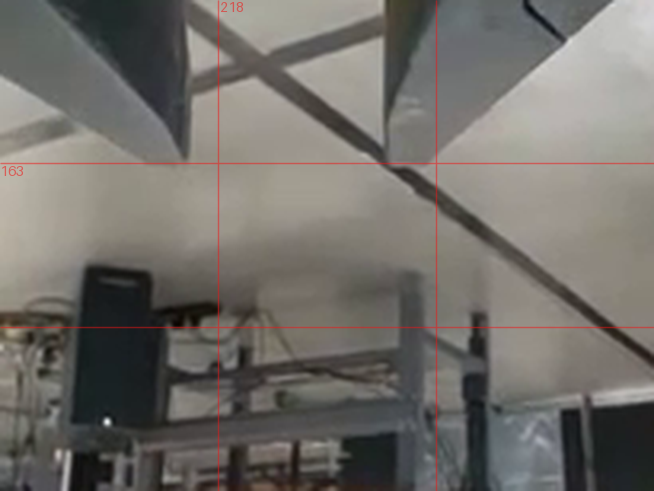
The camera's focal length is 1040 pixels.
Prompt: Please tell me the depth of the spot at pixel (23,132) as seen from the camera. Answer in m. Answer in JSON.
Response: {"answer_m": 2.81}

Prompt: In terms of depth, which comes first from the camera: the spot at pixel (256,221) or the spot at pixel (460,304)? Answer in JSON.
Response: {"answer": "spot at pixel (256,221)"}

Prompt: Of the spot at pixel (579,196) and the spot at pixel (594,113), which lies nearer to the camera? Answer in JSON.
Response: {"answer": "spot at pixel (594,113)"}

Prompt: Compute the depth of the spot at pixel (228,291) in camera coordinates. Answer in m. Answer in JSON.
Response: {"answer_m": 4.02}

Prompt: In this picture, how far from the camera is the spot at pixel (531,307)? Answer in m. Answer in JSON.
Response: {"answer_m": 4.10}

